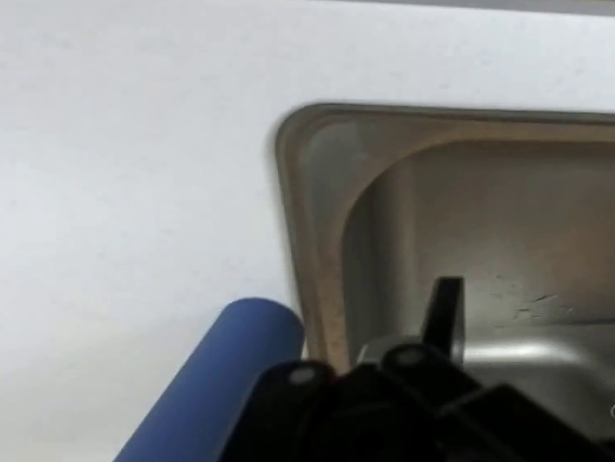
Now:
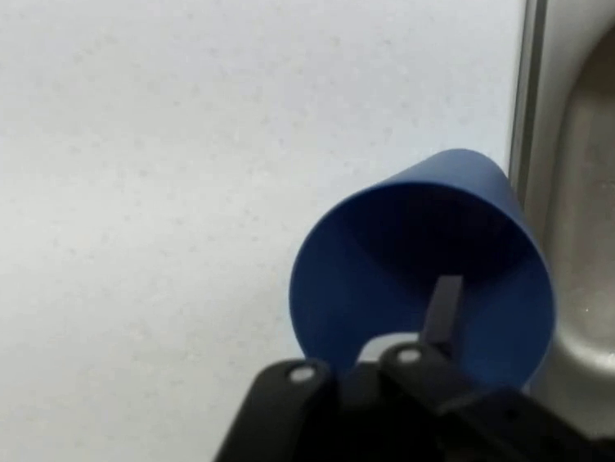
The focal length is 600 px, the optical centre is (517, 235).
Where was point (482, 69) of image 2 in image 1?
[254, 243]
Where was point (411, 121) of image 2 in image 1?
[205, 282]
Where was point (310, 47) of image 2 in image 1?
[102, 237]
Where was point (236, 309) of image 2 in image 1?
[101, 408]
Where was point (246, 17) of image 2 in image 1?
[39, 220]
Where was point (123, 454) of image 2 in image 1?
out of view
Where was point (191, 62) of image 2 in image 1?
[3, 254]
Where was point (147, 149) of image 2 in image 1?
out of view
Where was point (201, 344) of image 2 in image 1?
[81, 431]
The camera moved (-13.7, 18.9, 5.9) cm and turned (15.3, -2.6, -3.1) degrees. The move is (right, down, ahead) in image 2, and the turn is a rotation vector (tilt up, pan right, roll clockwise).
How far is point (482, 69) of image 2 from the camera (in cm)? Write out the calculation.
Same point in image 1: (254, 243)
Lens distortion: small
With the camera's turn undone = (254, 243) rotated by (-15.3, 2.6, 3.1) degrees = (273, 392)
Disparity in y = 392 - 69 = 323 px
Pixels from centre = 392 - 235 = 157 px
Depth = (focal length * move down - pixels from centre * move ahead) / disparity = (600 * 18.9 - 157 * 5.9) / 323 = (11340 - 926.3) / 323 = 10413.7 / 323 = 32.2 cm
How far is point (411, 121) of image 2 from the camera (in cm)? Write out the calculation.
Same point in image 1: (205, 282)
Lens distortion: small
With the camera's turn undone = (205, 282) rotated by (-15.3, 2.6, 3.1) degrees = (217, 430)
Disparity in y = 430 - 121 = 309 px
Pixels from centre = 430 - 235 = 195 px
Depth = (focal length * move down - pixels from centre * move ahead) / disparity = (600 * 18.9 - 195 * 5.9) / 309 = (11340 - 1150.5) / 309 = 10189.5 / 309 = 33.0 cm
